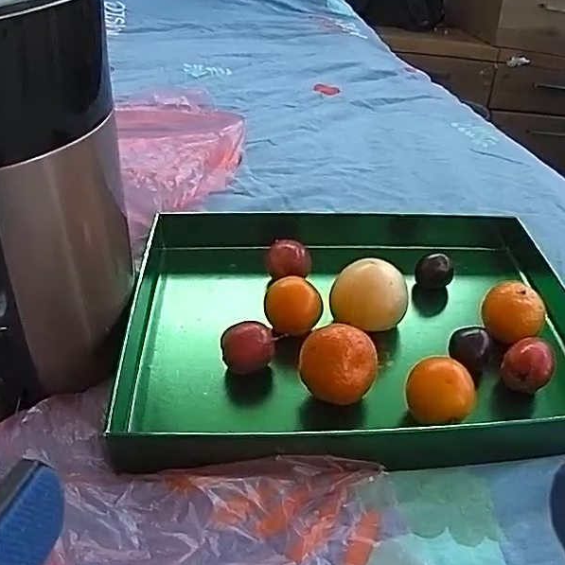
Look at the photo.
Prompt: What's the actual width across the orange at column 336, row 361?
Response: Approximately 44 millimeters.

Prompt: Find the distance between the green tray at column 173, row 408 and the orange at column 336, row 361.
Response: Approximately 99 millimeters.

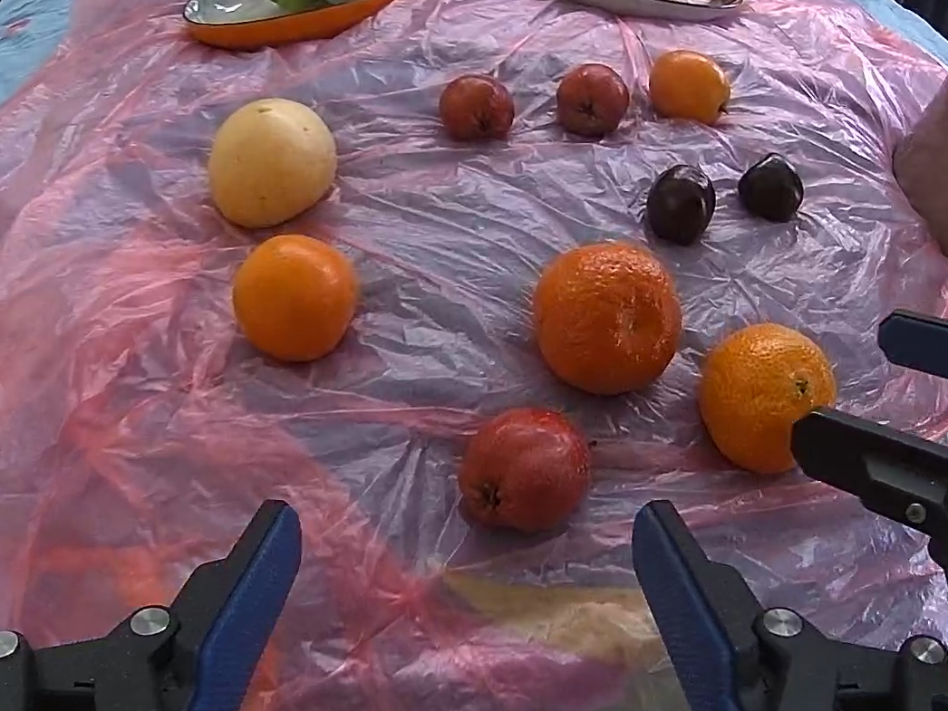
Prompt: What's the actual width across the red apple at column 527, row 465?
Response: Approximately 32 millimeters.

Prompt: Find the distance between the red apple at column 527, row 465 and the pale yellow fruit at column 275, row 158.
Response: Approximately 138 millimeters.

